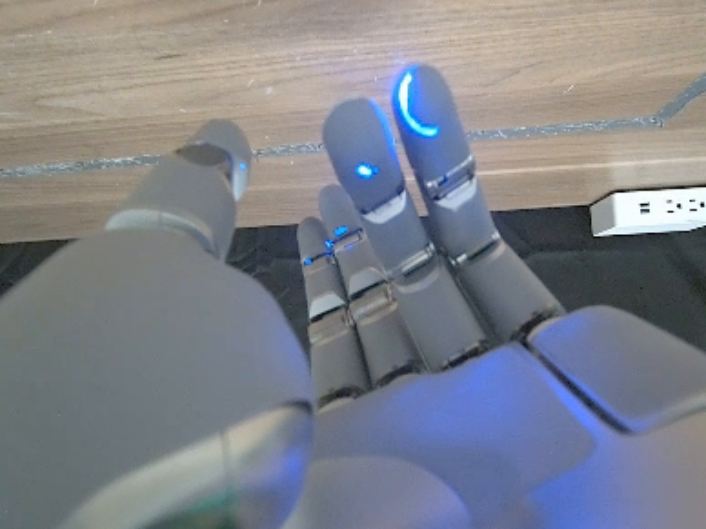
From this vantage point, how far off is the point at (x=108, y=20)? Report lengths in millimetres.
Around 225 millimetres
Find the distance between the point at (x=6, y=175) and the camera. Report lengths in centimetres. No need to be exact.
Around 43 centimetres
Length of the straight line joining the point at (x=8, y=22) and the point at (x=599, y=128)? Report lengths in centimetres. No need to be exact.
Around 41 centimetres
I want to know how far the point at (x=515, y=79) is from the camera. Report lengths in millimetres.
Around 271 millimetres
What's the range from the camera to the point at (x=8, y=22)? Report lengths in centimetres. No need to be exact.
Around 23 centimetres
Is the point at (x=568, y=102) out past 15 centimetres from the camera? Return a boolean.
True
